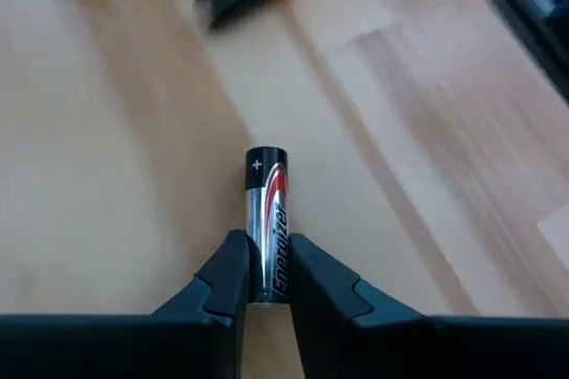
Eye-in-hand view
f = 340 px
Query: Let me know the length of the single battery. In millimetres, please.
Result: Approximately 46 millimeters
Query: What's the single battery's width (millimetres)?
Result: Approximately 12 millimeters
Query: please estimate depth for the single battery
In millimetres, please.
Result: Approximately 99 millimeters
